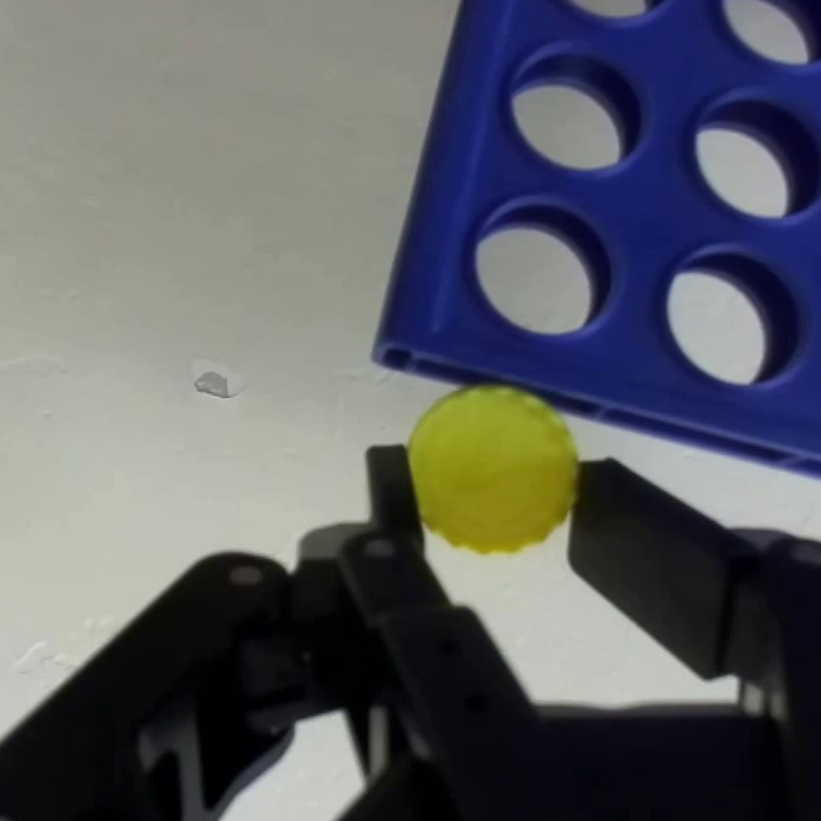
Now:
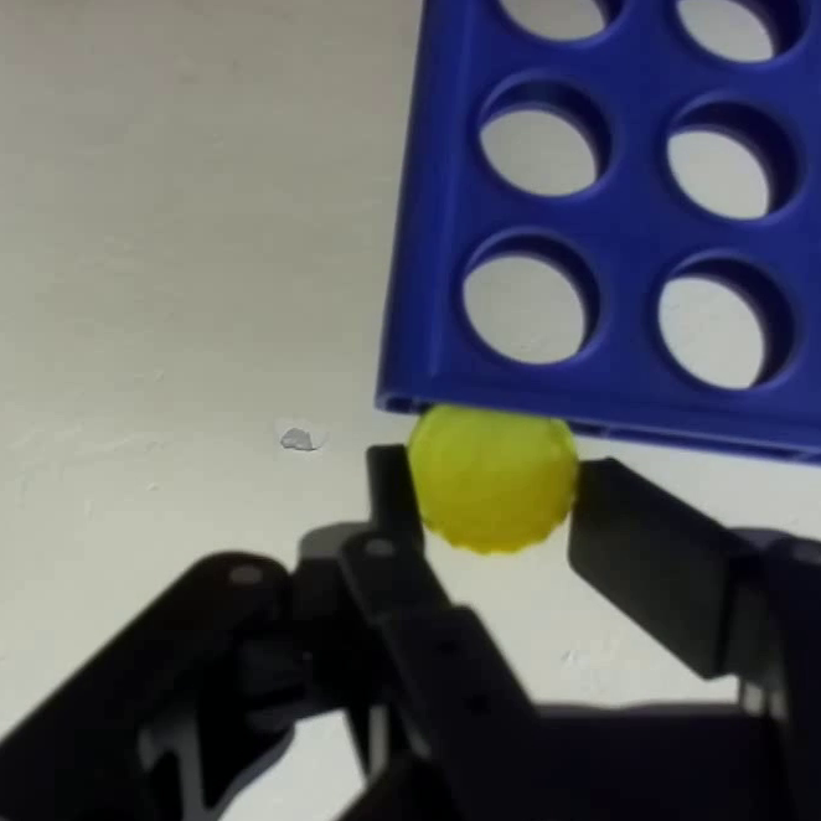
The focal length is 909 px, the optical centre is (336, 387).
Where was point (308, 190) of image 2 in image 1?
[259, 122]
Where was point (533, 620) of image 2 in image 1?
hidden
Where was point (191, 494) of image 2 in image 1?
[88, 426]
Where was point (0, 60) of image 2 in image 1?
out of view
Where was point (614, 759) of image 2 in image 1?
on the gripper
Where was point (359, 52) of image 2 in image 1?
out of view
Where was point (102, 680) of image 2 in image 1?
on the gripper
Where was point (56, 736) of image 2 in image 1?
on the gripper
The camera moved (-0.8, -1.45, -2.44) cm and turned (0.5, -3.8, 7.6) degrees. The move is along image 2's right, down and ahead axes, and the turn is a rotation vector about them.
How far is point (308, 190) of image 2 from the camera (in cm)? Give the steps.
In image 1: (259, 122)
Lens distortion: small
With the camera's turn undone = (259, 122) rotated by (-0.5, 3.8, -7.6) degrees = (286, 140)
Disparity in y = 140 - 190 = -50 px
Pixels from centre = 140 - 387 = -247 px
Depth = (focal length * move down - pixels from centre * move ahead) / disparity = (909 * (-1.45) - (-247) * (-2.44)) / (-50) = (-1318.05 - 602.68) / (-50) = -1920.73 / (-50) = 38.4 cm
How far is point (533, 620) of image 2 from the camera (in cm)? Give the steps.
In image 1: hidden, so can't triangulate
Estimated depth ~ 35.1 cm
